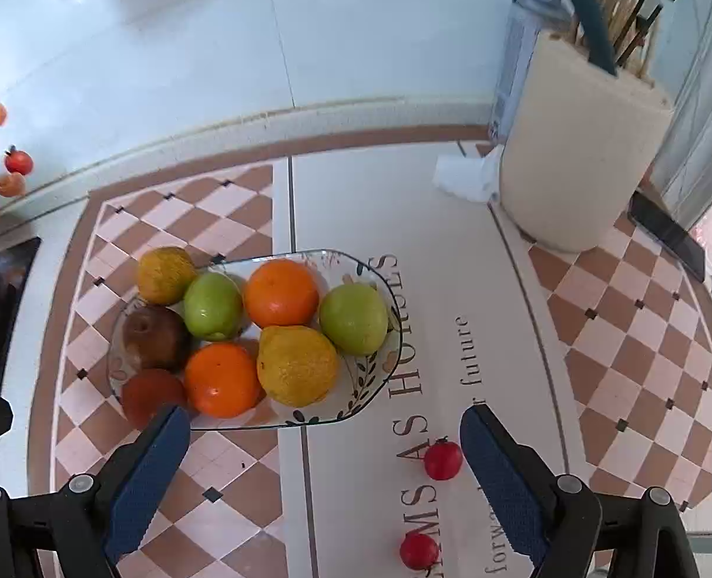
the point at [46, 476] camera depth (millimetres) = 244
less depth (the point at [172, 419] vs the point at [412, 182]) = point at [172, 419]
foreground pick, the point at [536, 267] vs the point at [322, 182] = point at [536, 267]
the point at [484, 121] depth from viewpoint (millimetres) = 468
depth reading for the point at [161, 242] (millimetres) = 388
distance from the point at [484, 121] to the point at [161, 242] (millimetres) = 469
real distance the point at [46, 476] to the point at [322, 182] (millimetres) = 475
